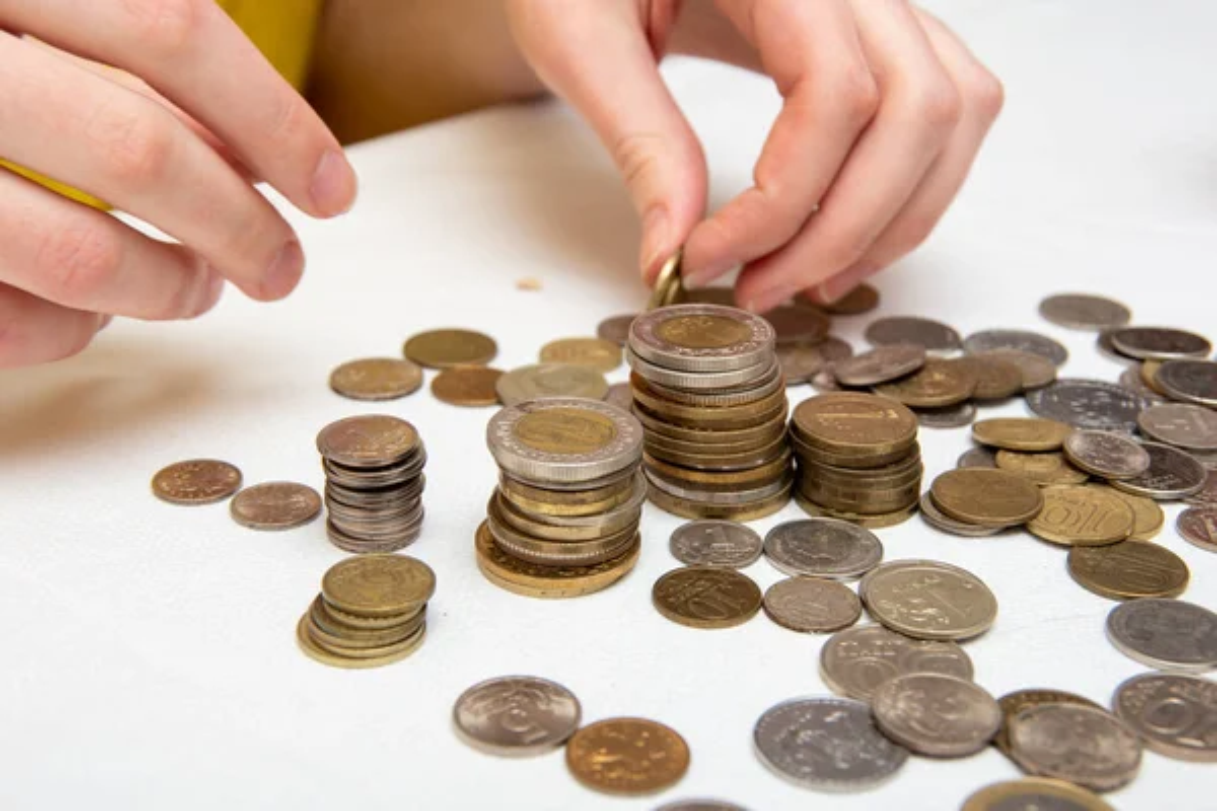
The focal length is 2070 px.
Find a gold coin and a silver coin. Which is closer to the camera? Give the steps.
Gold coin: pixel (548, 574), depth ≈ 36.4 cm
Silver coin: pixel (826, 745), depth ≈ 32.7 cm
Compare the depths: 32.7 < 36.4
Answer: silver coin
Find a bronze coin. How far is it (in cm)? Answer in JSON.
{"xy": [276, 505], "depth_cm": 38.8}
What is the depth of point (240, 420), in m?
0.424
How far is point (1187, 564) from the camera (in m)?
0.375
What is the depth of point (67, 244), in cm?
37.7
